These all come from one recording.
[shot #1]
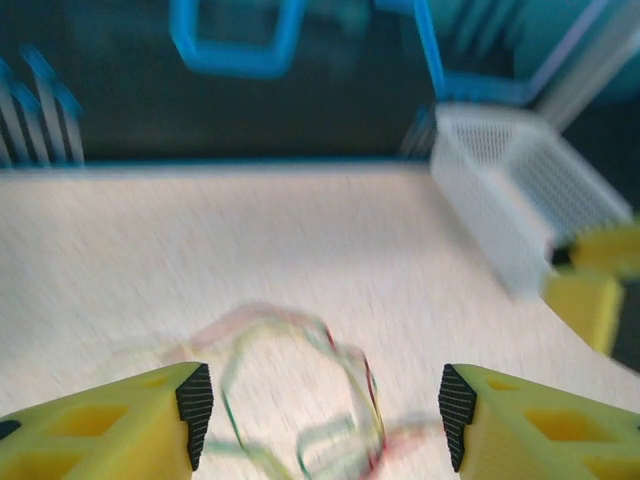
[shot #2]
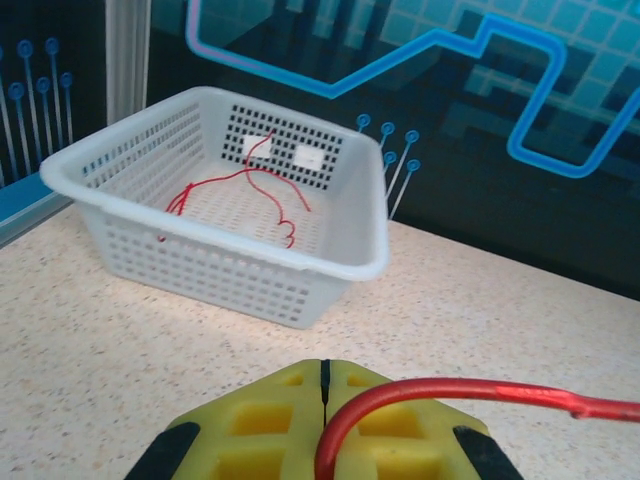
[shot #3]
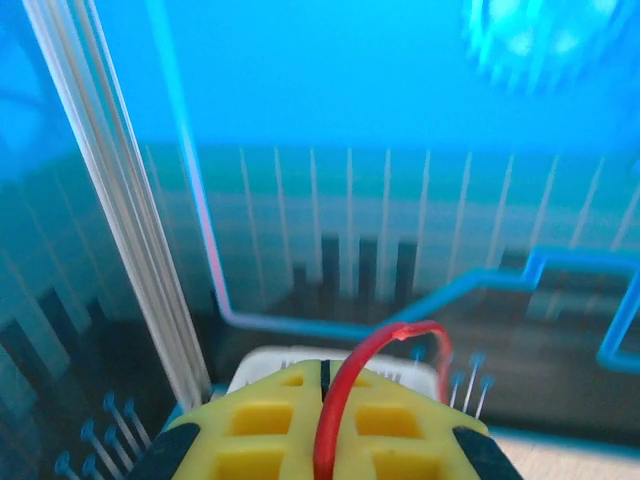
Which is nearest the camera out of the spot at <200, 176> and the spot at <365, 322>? The spot at <200, 176>.
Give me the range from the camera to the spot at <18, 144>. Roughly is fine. About 33 centimeters.
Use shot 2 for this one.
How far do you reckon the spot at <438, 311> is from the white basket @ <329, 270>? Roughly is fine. About 22 centimeters.
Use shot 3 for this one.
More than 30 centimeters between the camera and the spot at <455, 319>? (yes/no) Yes.
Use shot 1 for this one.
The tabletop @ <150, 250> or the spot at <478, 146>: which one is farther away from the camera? The spot at <478, 146>.
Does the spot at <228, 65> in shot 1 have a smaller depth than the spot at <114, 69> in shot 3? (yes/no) No.
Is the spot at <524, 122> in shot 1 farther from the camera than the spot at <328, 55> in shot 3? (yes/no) Yes.
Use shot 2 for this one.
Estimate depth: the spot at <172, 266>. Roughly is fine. About 31 centimeters.
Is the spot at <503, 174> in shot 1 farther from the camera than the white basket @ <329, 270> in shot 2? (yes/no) Yes.
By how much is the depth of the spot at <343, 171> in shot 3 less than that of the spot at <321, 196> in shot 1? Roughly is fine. 18 centimeters.
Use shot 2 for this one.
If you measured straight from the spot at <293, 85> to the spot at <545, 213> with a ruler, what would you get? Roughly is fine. About 42 centimeters.
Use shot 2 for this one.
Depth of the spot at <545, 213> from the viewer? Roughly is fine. About 59 centimeters.
